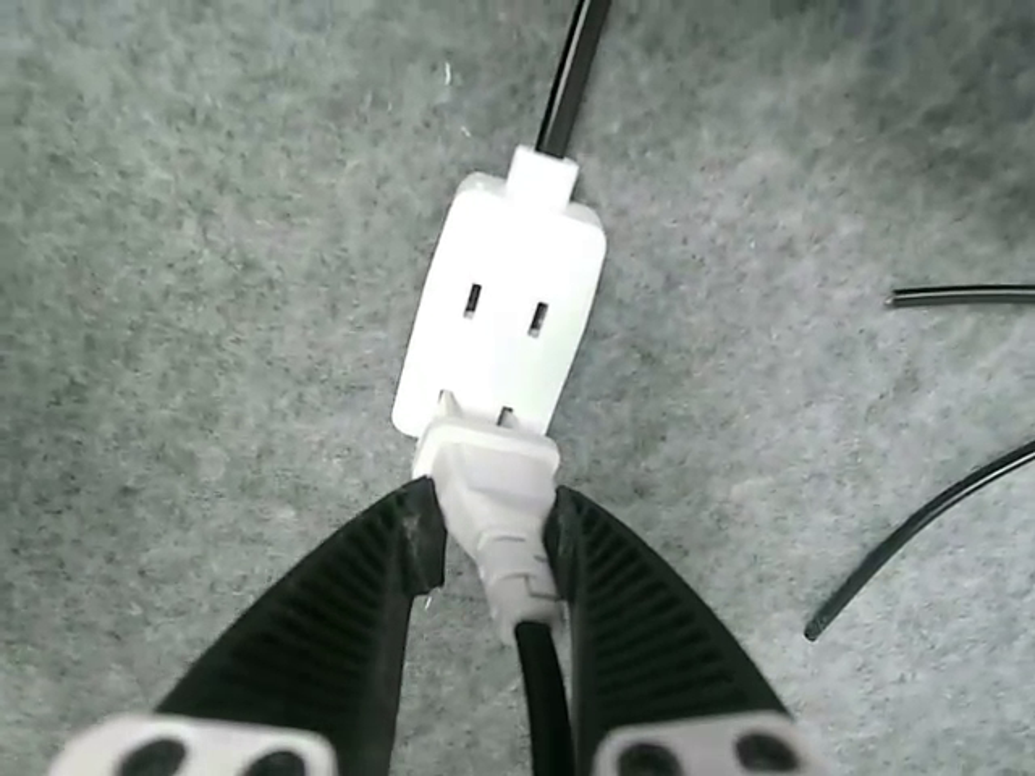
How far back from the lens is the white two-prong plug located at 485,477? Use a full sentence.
The white two-prong plug located at 485,477 appears at a camera distance of 0.122m.
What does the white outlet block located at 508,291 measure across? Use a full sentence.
The white outlet block located at 508,291 is approximately 0.029m in width.
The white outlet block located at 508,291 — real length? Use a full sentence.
The estimated length of the white outlet block located at 508,291 is 0.047m.
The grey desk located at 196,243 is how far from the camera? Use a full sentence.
From the lens, the grey desk located at 196,243 is about 0.131m away.
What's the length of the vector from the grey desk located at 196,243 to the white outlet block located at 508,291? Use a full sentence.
Going straight from the grey desk located at 196,243 to the white outlet block located at 508,291 covers 0.057m.
